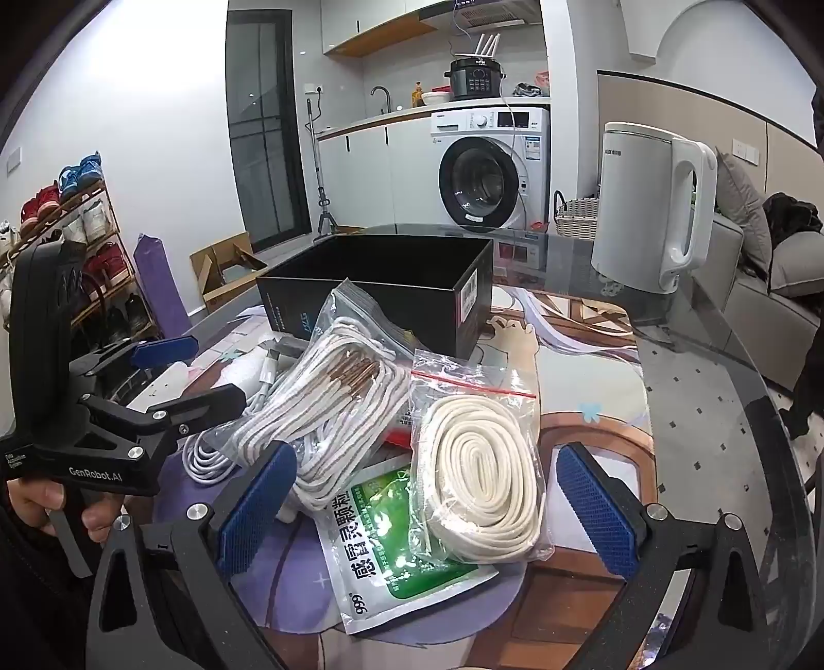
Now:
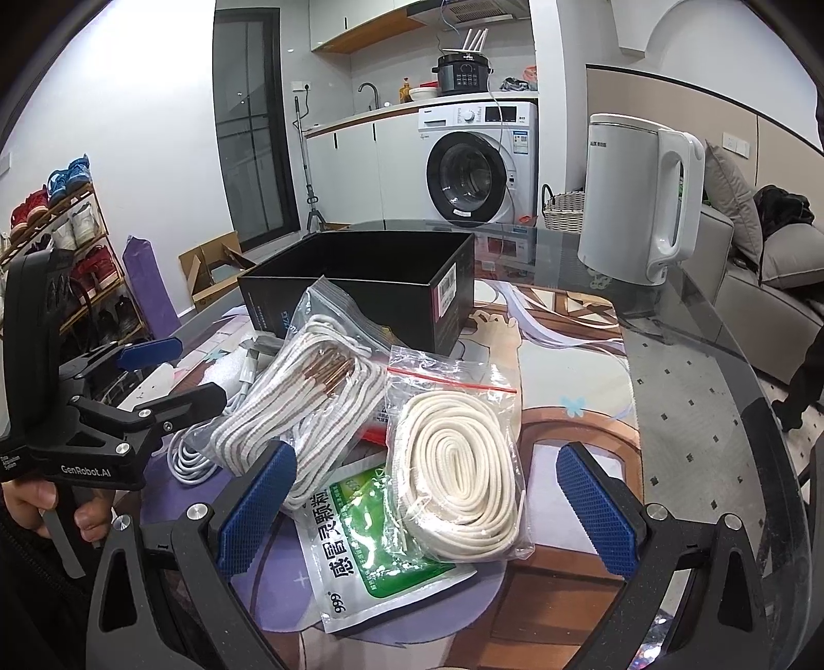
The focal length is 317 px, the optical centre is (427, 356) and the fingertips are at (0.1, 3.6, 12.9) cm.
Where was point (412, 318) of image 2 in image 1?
[435, 322]
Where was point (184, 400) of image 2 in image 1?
[202, 402]
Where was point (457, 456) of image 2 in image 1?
[480, 459]
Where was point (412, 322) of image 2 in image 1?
[435, 327]
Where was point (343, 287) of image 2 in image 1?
[367, 290]
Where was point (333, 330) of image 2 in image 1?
[358, 332]
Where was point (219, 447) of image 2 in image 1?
[241, 447]
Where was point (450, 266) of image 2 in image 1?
[472, 271]
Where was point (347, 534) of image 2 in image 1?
[370, 535]
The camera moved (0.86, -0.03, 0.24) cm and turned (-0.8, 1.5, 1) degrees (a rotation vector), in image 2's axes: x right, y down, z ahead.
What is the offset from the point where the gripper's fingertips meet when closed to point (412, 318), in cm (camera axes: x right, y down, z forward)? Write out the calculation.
Match in image 1: (435, 322)
Lens distortion: too large to triangulate
Estimated depth: about 19.4 cm
Right of the camera = (x - centre x) * depth / focal length = (412 - 427) * 19.4 / 317 = -0.9 cm
Down from the camera = (y - centre y) * depth / focal length = (318 - 356) * 19.4 / 317 = -2.3 cm
From the fingertips = (right, down, depth) - fingertips = (-0.9, -2.3, 19.4) - (0.1, 3.6, 12.9) = (-1.0, -5.9, 6.5) cm
Is that point where the fingertips would close? no
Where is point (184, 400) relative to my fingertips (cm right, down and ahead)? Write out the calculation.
Match in image 1: (202, 402)
Lens distortion: too large to triangulate
Estimated depth: about 12.3 cm
Right of the camera: about -12.2 cm
Down from the camera: about 2.2 cm
From the fingertips = (right, down, depth) - fingertips = (-12.2, 2.2, 12.3) - (0.1, 3.6, 12.9) = (-12.3, -1.4, -0.6) cm
Is that point where the fingertips would close? no
